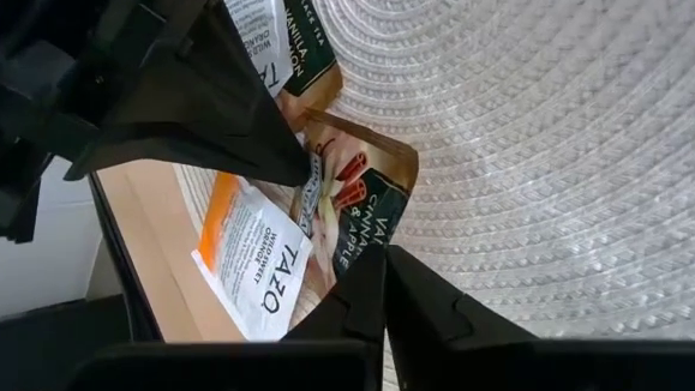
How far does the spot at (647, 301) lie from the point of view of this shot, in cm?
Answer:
around 9 centimetres
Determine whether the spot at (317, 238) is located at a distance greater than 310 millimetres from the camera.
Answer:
no
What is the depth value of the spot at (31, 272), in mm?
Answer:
around 2416 millimetres
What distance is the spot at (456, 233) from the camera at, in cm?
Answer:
around 12 centimetres
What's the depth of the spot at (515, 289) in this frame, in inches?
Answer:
around 4 inches
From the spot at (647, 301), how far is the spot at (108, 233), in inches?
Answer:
around 15 inches
